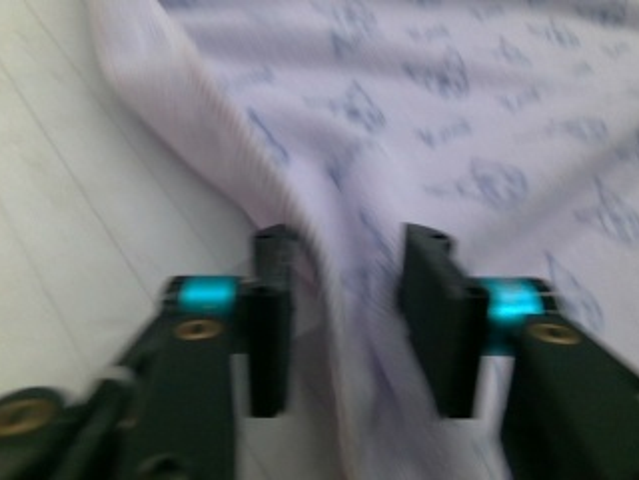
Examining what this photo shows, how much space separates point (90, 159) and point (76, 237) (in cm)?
2.8

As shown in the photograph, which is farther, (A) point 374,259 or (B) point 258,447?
(A) point 374,259

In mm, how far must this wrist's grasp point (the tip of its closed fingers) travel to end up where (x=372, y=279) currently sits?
24

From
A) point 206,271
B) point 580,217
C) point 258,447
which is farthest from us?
point 580,217

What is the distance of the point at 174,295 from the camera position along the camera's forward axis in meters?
0.078

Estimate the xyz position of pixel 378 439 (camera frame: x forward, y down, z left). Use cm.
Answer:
(9.7, 4.4, -1.3)

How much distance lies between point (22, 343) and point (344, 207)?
100 millimetres

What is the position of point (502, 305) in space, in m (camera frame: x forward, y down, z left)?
(0.082, 0.012, -0.034)

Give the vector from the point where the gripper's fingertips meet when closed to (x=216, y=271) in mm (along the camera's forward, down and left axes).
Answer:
(6, 2, 35)

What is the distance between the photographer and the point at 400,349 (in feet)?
0.382

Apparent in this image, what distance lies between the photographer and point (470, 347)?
0.265 feet

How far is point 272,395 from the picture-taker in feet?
0.252

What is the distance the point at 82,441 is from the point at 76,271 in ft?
0.222

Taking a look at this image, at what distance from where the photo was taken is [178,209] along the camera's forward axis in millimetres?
127

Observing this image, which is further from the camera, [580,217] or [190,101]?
[580,217]

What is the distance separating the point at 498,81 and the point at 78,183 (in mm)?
207

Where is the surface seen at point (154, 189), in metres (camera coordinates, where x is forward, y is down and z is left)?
(0.129, -0.015, 0.050)

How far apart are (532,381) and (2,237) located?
0.125 m

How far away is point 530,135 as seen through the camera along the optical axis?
0.215 meters

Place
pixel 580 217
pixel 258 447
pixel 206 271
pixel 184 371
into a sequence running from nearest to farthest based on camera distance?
pixel 184 371, pixel 258 447, pixel 206 271, pixel 580 217

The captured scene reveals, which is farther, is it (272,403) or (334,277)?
(334,277)

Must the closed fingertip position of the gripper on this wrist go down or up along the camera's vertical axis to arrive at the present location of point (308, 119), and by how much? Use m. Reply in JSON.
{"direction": "up", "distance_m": 0.053}

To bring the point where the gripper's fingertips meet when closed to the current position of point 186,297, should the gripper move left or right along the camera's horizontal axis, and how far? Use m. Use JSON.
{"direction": "left", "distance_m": 0.031}

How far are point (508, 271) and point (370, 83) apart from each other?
0.328 feet

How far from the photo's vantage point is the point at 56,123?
13.4 centimetres

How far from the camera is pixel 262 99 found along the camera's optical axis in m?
0.165

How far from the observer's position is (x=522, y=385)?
0.236 feet
